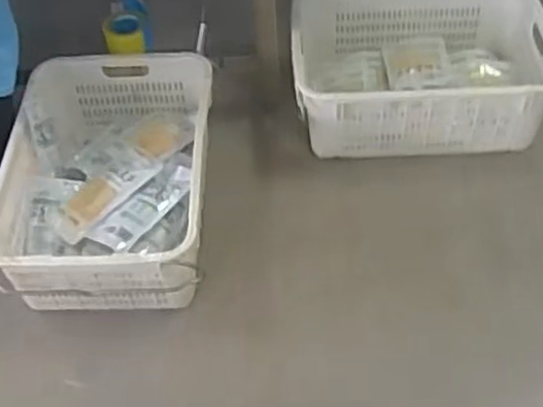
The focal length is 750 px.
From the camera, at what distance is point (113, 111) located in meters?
1.849

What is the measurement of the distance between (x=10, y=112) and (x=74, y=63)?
0.199 m

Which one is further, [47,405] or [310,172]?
[310,172]

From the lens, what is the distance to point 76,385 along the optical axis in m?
1.514

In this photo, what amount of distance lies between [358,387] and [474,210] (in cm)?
53.3

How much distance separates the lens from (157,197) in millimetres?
1553

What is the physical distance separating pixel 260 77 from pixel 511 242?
2.330 ft

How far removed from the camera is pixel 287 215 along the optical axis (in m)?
1.771

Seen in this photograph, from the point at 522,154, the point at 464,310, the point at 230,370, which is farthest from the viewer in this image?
the point at 522,154

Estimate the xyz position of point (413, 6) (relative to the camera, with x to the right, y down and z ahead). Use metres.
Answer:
(0.379, -0.525, 1.995)

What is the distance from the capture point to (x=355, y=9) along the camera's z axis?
6.587 ft

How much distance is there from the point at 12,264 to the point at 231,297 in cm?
43.7

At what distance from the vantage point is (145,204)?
154.5 cm

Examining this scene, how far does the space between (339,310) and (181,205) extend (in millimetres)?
390

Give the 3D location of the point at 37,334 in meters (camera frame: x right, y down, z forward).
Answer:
(-0.477, 0.267, 1.531)

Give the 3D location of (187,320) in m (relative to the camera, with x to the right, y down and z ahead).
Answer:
(-0.170, 0.235, 1.513)

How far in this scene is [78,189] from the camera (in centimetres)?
161.4

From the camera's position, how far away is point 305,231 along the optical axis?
1.756 meters

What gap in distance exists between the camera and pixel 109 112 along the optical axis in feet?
6.089

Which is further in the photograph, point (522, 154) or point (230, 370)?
point (522, 154)

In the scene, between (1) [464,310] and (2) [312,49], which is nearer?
(1) [464,310]

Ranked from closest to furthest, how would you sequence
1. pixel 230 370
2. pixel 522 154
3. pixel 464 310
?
pixel 230 370, pixel 464 310, pixel 522 154

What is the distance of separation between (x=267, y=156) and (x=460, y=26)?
0.634 m
